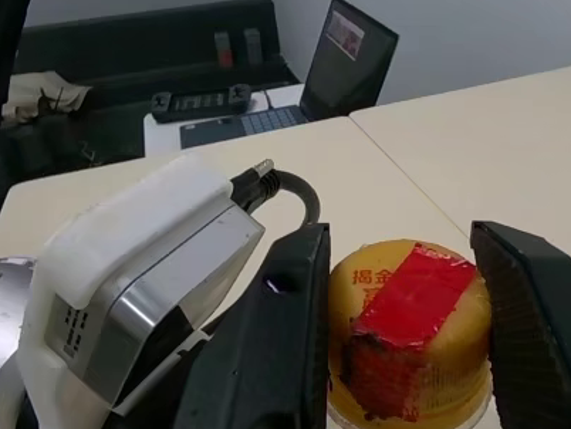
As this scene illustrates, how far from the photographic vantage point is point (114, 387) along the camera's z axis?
0.397 ft

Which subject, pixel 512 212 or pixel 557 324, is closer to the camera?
pixel 557 324

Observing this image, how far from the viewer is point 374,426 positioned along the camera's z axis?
88 millimetres

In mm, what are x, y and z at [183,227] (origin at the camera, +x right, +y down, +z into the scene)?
(-20, 3, 113)

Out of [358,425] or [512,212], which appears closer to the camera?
[358,425]

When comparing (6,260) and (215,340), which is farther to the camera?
(6,260)

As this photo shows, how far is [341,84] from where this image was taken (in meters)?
0.94

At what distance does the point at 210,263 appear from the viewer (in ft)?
0.37

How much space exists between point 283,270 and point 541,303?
3.4 cm

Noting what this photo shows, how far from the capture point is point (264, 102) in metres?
1.10

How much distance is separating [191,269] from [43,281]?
2.6 cm

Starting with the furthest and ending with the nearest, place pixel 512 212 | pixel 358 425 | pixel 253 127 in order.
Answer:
pixel 253 127 > pixel 512 212 > pixel 358 425

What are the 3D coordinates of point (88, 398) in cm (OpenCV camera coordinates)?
(-4.3, 4.1, 13.2)

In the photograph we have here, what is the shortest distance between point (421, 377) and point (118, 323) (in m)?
0.06

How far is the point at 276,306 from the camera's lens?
7.2 centimetres

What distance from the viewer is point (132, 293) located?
10.4cm

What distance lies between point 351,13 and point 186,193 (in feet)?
2.97

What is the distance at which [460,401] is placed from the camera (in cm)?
8.4

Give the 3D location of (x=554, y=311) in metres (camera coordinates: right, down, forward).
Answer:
(0.033, 0.012, 0.067)

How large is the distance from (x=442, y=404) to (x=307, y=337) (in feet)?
0.10

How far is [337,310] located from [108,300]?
0.137 ft

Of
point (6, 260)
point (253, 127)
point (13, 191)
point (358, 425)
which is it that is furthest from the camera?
point (253, 127)

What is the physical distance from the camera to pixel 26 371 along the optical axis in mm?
126
